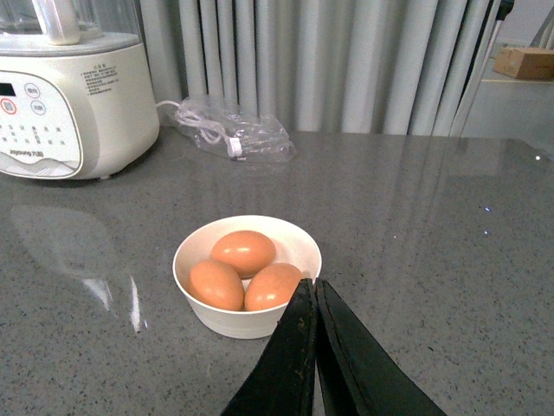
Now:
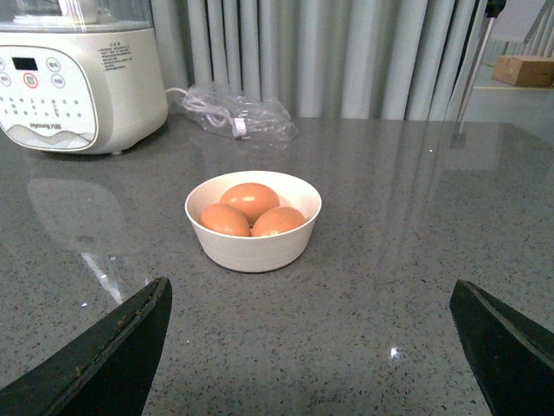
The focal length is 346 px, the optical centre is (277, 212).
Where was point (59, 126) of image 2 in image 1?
[41, 154]
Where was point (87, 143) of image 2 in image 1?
[72, 171]
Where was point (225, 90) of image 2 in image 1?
[220, 106]
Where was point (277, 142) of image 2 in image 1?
[274, 163]
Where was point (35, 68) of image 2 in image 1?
[13, 94]
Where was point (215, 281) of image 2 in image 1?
[206, 349]
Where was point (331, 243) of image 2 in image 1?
hidden
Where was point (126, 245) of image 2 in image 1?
[111, 300]
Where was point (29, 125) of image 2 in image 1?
[9, 152]
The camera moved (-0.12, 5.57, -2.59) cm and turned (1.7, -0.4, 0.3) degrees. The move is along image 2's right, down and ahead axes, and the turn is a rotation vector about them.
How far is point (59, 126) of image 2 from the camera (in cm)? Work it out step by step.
In image 1: (41, 154)
Lens distortion: small
Without the rotation = (41, 154) rotated by (-1.7, 0.4, -0.3) degrees = (45, 166)
Disparity in y = 166 - 126 = 40 px
Pixels from centre = 166 - 212 = -46 px
Depth = (focal length · move down - pixels from centre · move ahead) / disparity = (346 · 5.57 - (-46) · (-2.59)) / 40 = (1927.22 - 119.14) / 40 = 1808.08 / 40 = 45.2 cm
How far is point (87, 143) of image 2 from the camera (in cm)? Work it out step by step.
In image 1: (72, 171)
Lens distortion: small
Without the rotation = (72, 171) rotated by (-1.7, 0.4, -0.3) degrees = (76, 183)
Disparity in y = 183 - 143 = 40 px
Pixels from centre = 183 - 212 = -29 px
Depth = (focal length · move down - pixels from centre · move ahead) / disparity = (346 · 5.57 - (-29) · (-2.59)) / 40 = (1927.22 - 75.11) / 40 = 1852.11 / 40 = 46.3 cm
